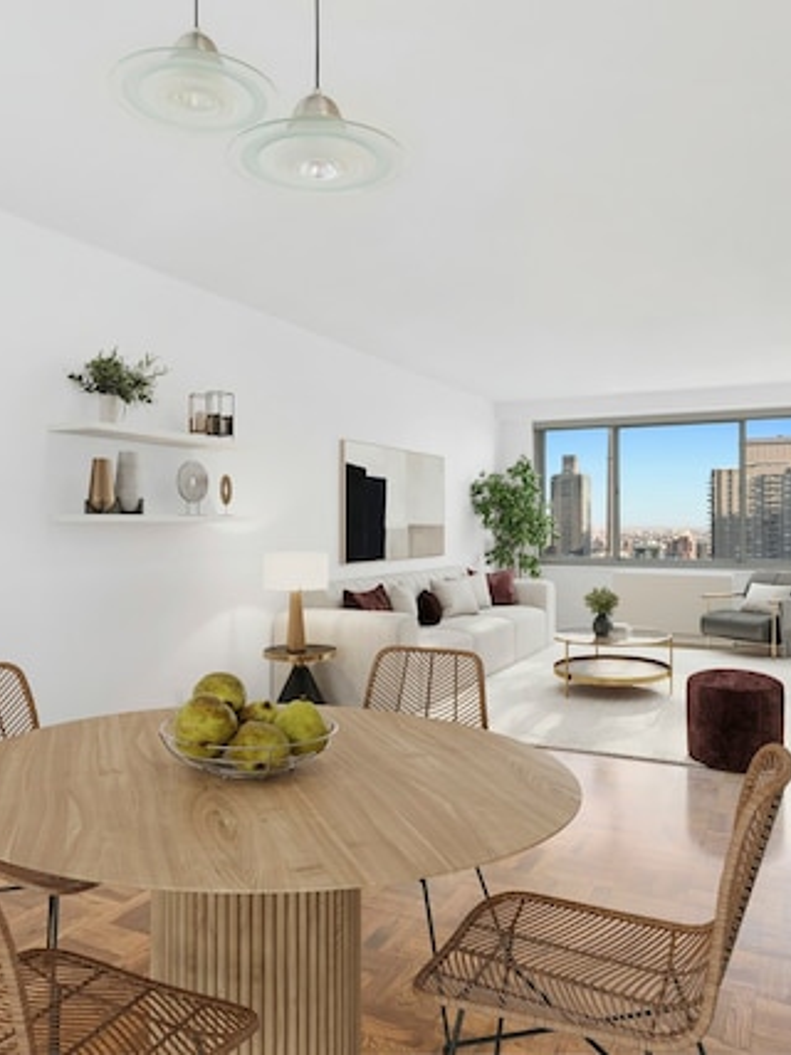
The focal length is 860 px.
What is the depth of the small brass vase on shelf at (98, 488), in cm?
406.6
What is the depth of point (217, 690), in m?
1.657
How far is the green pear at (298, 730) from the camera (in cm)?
161.8
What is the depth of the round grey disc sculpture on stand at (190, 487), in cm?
463.3
